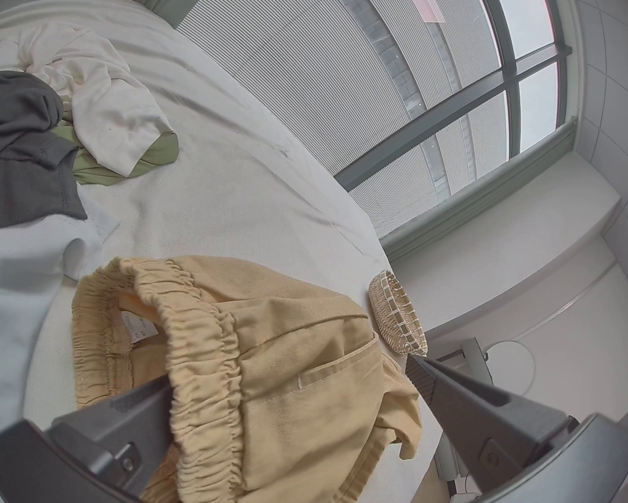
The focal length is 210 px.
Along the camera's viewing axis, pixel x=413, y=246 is 73.8 inches out.
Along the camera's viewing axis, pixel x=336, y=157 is 52.9 inches out.
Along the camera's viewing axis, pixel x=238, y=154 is 15.3 inches out.
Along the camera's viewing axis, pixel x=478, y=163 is 56.1 inches out.
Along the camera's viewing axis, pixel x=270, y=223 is 14.2 inches out.
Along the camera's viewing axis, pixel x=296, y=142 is 38.1 inches out.
